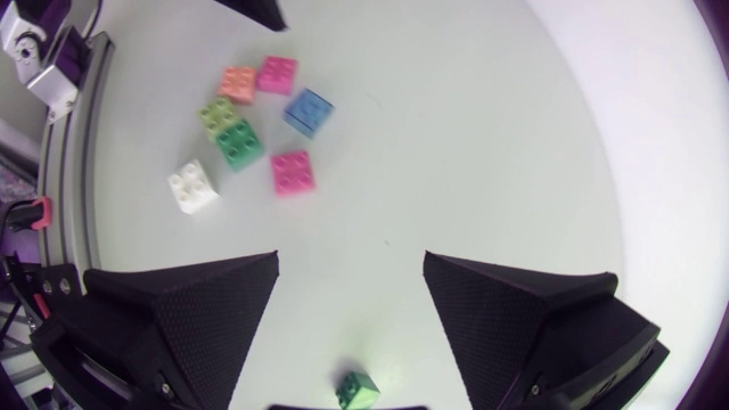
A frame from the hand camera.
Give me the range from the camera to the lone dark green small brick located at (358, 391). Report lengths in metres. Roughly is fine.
0.16 m or so.
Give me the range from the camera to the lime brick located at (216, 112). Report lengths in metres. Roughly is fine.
0.19 m or so.
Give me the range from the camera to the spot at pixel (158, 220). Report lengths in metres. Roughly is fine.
0.18 m or so.
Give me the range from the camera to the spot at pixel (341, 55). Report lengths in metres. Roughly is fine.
0.25 m or so.
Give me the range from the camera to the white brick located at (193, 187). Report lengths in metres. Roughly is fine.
0.18 m or so.
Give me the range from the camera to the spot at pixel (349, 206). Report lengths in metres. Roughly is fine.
0.22 m or so.
